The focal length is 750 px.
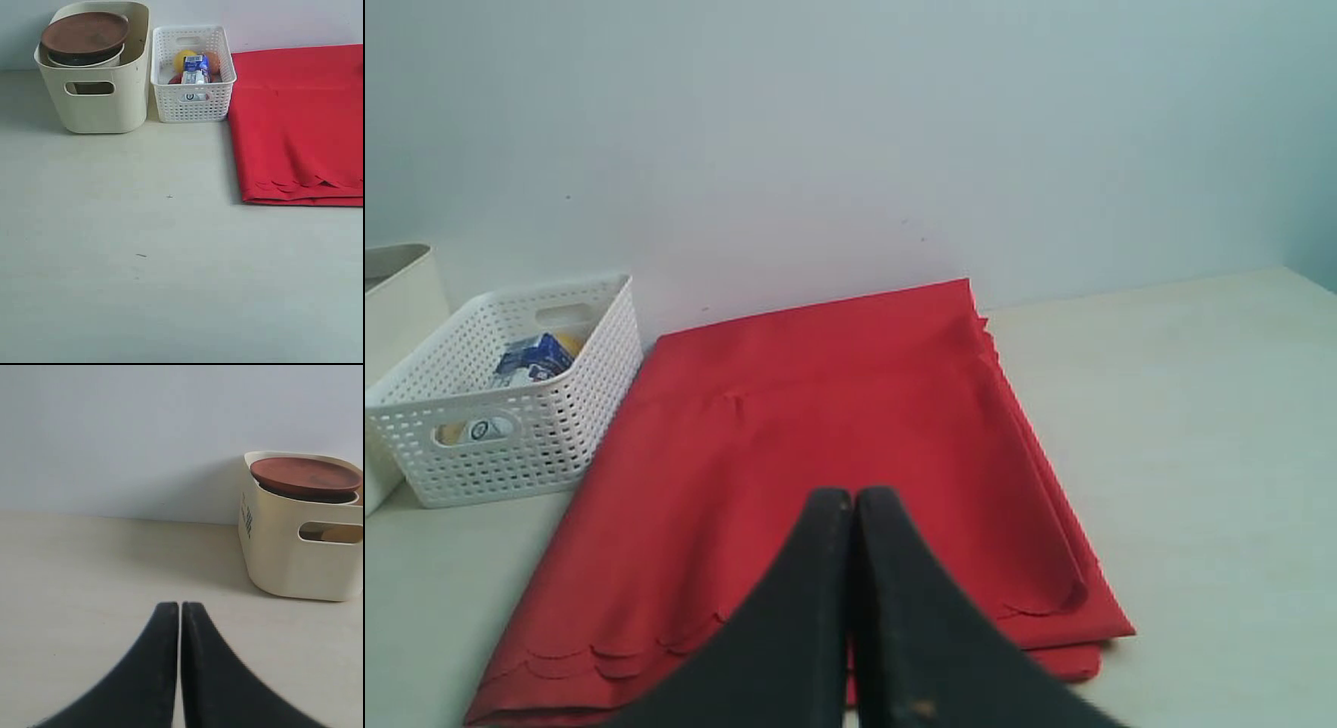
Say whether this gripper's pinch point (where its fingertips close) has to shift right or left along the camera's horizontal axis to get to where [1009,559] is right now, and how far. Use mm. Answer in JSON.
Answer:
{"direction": "right", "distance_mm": 85}

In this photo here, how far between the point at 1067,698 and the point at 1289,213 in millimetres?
740

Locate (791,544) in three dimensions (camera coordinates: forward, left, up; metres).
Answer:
(0.096, 0.007, -0.027)

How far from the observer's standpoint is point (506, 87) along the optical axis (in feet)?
1.976

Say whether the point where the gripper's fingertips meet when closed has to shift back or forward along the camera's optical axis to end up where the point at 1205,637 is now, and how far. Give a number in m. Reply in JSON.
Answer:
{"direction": "forward", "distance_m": 0.232}

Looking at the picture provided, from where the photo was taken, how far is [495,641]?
41.3 cm

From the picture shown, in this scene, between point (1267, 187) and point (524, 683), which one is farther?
point (1267, 187)

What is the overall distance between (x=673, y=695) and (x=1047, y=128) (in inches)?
25.00

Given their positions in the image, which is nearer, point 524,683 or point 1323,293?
point 524,683

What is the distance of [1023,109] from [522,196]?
43.2 cm

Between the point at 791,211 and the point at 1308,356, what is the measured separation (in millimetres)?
426

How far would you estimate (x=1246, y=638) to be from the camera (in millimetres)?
348

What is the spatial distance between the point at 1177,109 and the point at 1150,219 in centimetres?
9.6

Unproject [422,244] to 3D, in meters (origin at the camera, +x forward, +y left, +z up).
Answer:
(0.661, 0.372, 0.080)

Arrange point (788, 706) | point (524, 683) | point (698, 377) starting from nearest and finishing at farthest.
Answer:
1. point (788, 706)
2. point (524, 683)
3. point (698, 377)

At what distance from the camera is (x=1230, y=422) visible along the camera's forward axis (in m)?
0.503

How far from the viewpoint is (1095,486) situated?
46.1 cm

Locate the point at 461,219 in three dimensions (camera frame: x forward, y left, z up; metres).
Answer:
(0.655, 0.335, 0.101)

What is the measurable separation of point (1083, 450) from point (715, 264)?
363 mm

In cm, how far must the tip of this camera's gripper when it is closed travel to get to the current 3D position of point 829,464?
38.1

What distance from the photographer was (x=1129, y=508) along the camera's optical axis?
0.438m

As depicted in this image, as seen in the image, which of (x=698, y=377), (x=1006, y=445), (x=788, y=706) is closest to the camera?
(x=788, y=706)

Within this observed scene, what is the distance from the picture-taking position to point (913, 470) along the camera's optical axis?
0.479 metres

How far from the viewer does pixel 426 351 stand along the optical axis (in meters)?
0.577

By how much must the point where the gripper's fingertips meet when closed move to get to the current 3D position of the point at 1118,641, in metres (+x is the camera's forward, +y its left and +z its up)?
(0.235, -0.128, -0.113)

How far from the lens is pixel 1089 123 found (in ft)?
2.088

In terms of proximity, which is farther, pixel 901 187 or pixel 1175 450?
pixel 901 187
